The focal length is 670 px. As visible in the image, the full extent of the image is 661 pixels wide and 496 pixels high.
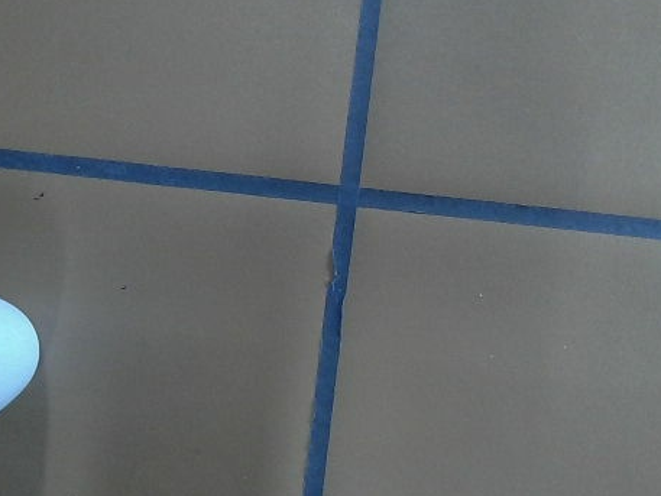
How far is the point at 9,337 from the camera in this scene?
30.8 centimetres

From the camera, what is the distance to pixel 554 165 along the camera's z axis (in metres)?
0.343

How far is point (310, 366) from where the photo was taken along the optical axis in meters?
0.341

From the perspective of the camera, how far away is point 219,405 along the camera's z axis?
1.118 feet

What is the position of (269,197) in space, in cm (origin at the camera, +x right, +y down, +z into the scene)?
(-3.1, -2.6, 34.7)

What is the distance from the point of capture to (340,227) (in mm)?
344

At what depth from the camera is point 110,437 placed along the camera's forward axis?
342 mm

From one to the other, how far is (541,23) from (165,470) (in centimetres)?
30.0

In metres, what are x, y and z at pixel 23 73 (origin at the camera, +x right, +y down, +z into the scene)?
(-0.160, -0.091, 0.355)

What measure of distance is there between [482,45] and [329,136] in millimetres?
91

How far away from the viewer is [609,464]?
0.333 m

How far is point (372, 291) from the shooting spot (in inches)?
13.46

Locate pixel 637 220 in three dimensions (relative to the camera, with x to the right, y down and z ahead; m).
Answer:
(0.156, -0.014, 0.340)

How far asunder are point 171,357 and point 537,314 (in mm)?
189

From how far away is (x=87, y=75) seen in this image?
0.353 metres

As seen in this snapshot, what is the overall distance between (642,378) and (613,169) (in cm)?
10.7

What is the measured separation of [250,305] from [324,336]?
0.041m

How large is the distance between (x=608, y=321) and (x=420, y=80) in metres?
0.156
